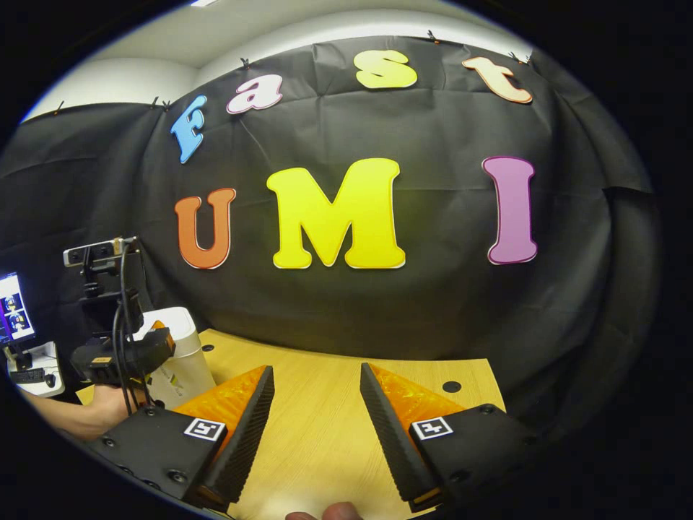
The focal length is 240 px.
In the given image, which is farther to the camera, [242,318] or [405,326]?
[242,318]

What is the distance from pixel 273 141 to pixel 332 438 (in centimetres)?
91.1

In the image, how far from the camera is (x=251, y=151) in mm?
617

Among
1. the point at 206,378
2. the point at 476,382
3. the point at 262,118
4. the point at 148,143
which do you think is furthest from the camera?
the point at 148,143

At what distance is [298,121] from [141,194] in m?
0.910

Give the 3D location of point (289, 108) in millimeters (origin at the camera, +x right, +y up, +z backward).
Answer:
(-161, 545, -566)

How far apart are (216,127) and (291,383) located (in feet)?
3.379

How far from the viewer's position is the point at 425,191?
0.526m

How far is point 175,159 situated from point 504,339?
4.742 feet

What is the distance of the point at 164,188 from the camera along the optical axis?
0.727 m

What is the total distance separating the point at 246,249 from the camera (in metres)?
0.671

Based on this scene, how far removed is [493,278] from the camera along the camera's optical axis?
0.527 meters

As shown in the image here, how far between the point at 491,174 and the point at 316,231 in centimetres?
50.5

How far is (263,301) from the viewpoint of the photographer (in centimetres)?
69.5

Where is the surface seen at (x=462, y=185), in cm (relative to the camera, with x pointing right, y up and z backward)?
(29.3, 20.9, -50.0)

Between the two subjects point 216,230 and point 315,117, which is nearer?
point 315,117

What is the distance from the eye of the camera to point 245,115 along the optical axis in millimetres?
599

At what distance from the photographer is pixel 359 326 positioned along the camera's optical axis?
0.653 meters

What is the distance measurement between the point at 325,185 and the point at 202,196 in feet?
1.521

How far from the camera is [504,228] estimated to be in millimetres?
489

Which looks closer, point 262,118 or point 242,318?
point 262,118

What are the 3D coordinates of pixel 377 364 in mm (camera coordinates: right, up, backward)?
(107, -377, -672)

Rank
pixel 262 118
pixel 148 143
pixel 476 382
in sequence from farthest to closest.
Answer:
pixel 148 143 → pixel 262 118 → pixel 476 382
